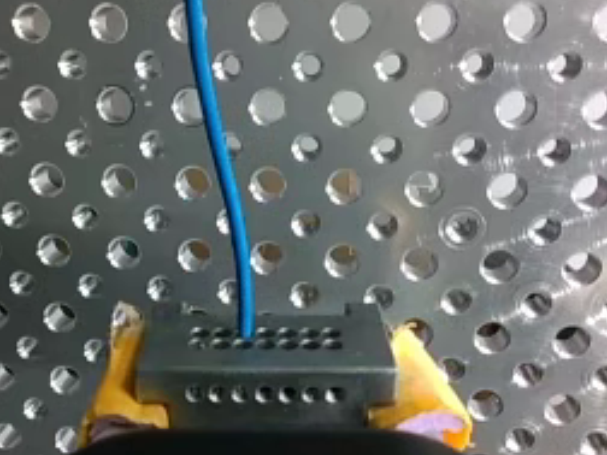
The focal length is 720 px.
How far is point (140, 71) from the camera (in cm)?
18.6
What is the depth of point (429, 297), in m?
0.193
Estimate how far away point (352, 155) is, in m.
0.185
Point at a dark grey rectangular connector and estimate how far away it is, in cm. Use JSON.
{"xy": [297, 376], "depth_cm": 12.5}
